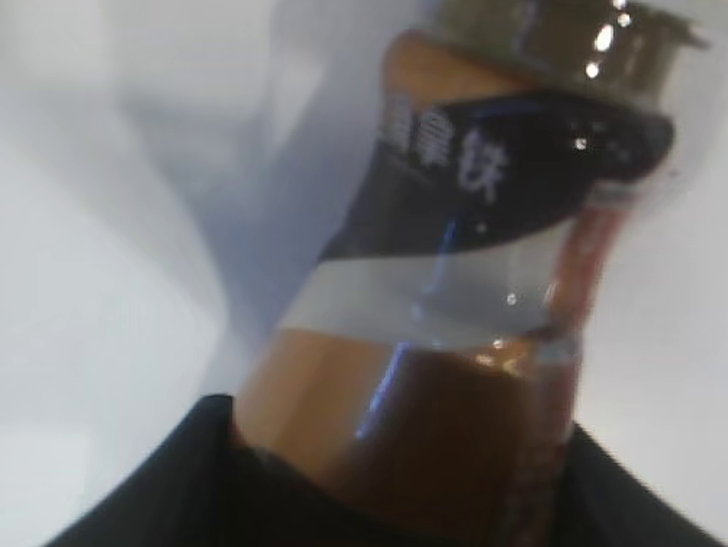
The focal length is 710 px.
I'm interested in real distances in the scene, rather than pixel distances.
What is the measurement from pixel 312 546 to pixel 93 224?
72 millimetres

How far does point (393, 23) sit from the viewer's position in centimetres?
10.8

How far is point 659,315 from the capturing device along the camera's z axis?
0.13 meters

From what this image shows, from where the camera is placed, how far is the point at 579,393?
0.14 m

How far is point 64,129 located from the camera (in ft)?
0.40

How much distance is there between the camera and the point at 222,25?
0.11 metres

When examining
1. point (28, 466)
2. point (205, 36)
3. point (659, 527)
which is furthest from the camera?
point (28, 466)

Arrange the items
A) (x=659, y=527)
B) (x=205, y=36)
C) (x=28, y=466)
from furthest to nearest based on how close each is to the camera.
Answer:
(x=28, y=466) > (x=205, y=36) > (x=659, y=527)

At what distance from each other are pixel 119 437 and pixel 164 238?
0.171ft

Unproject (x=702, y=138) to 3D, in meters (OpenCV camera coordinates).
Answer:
(0.054, -0.021, 0.114)

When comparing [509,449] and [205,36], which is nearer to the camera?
[509,449]

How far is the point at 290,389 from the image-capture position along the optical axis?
9.2 cm

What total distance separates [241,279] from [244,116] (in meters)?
0.03

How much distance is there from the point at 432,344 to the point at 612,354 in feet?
0.21

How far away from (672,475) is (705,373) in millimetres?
27

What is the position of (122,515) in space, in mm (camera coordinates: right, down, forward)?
(-28, 28, 83)

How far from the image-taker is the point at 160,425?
15.4cm

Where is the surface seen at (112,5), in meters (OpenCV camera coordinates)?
(-0.039, -0.041, 0.110)

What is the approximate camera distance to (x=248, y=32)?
0.364ft

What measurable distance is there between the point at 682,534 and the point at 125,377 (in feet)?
0.36

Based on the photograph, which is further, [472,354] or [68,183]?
[68,183]

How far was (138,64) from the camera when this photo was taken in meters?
0.12

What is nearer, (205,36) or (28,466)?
(205,36)
